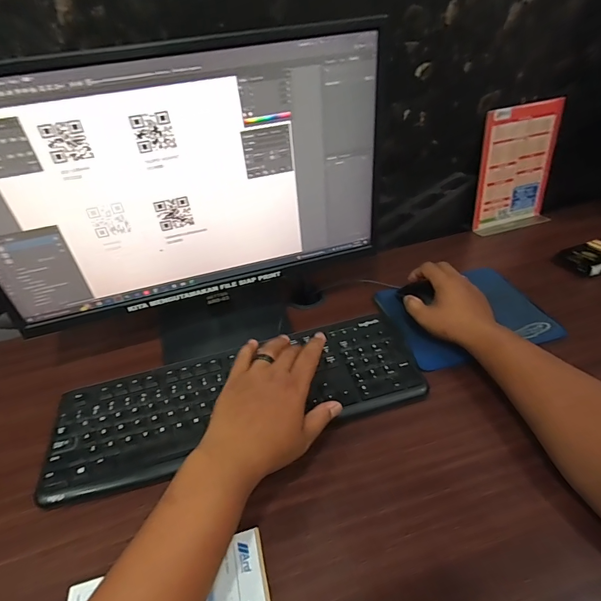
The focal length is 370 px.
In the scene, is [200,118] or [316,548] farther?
[200,118]

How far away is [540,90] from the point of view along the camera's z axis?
2.106 feet

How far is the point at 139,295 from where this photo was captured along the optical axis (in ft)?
1.636

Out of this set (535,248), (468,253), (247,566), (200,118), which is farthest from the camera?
(468,253)

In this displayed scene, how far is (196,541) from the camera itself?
0.261 m

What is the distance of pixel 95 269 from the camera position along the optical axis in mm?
460

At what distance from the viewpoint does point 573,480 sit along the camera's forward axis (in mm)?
337

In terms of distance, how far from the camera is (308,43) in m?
0.403

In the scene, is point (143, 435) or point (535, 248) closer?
point (143, 435)

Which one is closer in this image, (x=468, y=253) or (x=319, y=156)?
(x=319, y=156)

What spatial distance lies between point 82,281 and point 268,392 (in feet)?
0.963

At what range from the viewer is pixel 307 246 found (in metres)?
0.533

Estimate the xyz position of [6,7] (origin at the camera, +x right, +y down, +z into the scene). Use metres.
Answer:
(-0.318, -0.316, 0.406)

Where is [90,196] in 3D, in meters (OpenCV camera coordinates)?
(-0.235, -0.116, 0.417)

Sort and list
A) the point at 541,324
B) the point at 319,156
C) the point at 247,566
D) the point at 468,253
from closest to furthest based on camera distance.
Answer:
the point at 247,566, the point at 319,156, the point at 541,324, the point at 468,253

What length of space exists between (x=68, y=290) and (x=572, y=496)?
591mm

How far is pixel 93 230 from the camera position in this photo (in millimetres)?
434

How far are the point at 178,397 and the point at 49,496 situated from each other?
0.514 ft

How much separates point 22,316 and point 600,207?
1.074 meters

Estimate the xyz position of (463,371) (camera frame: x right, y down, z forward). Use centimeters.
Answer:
(20.5, 9.0, 47.3)

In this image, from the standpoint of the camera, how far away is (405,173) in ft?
2.188

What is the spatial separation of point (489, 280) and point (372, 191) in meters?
0.255

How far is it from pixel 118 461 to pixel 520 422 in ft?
1.433
